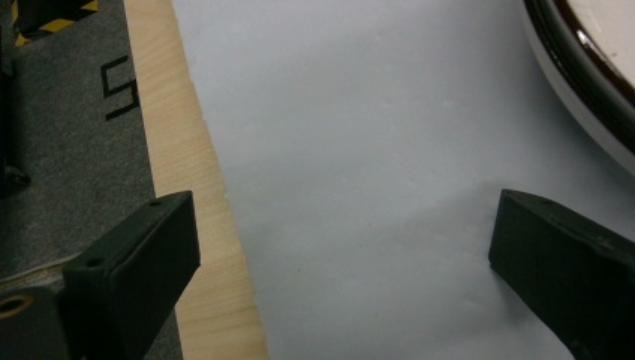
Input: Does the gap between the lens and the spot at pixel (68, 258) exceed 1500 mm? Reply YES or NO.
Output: NO
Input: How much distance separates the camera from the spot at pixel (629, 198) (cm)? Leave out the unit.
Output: 9.2
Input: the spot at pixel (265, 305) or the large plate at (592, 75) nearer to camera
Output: large plate at (592, 75)
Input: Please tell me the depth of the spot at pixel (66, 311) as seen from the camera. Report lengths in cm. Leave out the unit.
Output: 5.6
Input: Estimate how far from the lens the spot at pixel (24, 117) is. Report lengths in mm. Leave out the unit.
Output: 1044
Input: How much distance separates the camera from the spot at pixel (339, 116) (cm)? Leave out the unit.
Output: 11.6
